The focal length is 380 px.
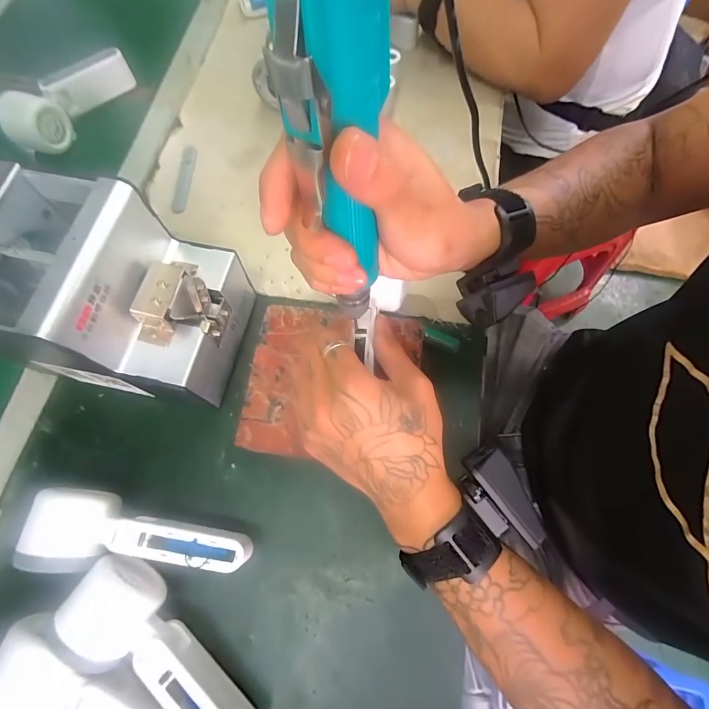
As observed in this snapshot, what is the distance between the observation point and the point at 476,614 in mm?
227

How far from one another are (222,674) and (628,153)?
0.50m

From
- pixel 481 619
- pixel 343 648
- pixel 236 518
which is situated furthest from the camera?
pixel 236 518

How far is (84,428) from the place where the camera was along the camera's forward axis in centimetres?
34.7

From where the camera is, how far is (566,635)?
222 mm

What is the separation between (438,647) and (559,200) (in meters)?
0.34

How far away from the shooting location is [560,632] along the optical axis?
22.2 centimetres

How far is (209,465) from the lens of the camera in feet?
1.11

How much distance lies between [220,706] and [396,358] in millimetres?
263

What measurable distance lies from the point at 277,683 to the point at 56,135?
609 millimetres

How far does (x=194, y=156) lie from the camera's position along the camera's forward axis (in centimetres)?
45.9

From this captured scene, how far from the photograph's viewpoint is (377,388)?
240 millimetres

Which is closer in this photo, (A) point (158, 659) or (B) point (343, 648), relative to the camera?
(A) point (158, 659)

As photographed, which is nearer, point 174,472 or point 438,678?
point 438,678

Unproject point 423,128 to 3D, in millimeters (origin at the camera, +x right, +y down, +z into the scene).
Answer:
(84, -275, 463)

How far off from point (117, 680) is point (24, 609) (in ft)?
0.32

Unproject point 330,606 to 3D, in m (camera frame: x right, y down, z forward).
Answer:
(-0.019, 0.200, 0.295)

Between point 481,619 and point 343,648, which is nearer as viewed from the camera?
point 481,619

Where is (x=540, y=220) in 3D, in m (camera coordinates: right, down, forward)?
(0.134, -0.096, 0.273)

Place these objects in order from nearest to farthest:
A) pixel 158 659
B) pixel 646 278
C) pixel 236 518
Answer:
pixel 158 659 → pixel 236 518 → pixel 646 278

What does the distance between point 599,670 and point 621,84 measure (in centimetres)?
67.6

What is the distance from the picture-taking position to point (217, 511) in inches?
12.74

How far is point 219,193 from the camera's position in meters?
0.44
